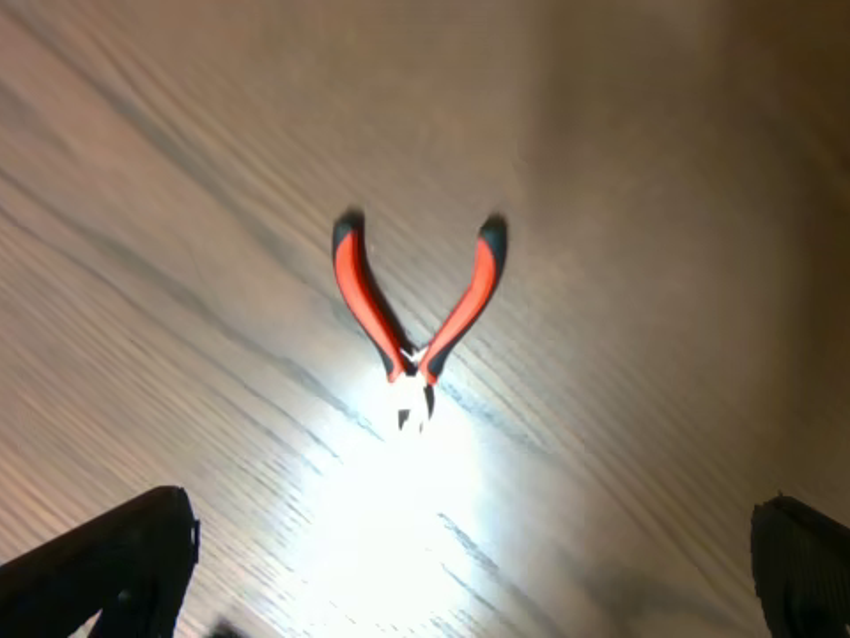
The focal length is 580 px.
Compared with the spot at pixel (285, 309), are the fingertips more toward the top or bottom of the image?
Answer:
bottom
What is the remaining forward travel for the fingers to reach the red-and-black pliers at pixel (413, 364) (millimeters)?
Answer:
177 mm
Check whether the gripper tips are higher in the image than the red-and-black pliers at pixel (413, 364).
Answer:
no
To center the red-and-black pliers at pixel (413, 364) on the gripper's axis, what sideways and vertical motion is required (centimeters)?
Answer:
3.0 cm left, then 7.4 cm down
